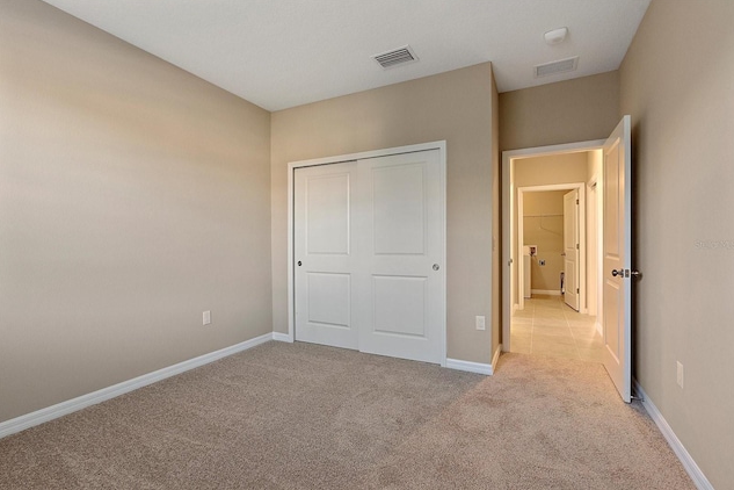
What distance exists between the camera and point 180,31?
8.35 feet

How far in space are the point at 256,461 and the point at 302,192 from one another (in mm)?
2752

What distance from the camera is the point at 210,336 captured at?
3342 millimetres

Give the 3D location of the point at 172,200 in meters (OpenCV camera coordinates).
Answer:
(-1.67, -0.38, 2.99)

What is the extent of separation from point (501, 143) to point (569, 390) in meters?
2.37

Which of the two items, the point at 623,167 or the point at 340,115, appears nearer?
the point at 623,167

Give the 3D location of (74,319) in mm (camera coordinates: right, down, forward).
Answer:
(-1979, 507, 2361)

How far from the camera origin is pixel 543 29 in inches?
98.9

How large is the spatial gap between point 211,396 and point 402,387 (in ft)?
4.68

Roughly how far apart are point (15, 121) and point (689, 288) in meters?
3.85

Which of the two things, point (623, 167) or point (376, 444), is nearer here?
point (376, 444)

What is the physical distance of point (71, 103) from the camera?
2.36 meters

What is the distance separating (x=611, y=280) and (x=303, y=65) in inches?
123

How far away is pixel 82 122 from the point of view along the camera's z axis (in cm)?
241

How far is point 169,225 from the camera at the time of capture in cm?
298

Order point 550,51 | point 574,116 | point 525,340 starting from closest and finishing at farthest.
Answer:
1. point 550,51
2. point 574,116
3. point 525,340

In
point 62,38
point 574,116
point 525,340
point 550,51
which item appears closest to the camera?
point 62,38

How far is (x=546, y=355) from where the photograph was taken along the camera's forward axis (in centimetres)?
343

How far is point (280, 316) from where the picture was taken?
13.3 ft

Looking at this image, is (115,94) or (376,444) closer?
(376,444)

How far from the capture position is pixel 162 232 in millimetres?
2924

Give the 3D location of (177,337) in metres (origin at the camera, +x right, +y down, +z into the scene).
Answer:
(-1.65, 0.81, 3.04)

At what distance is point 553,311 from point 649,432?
385cm
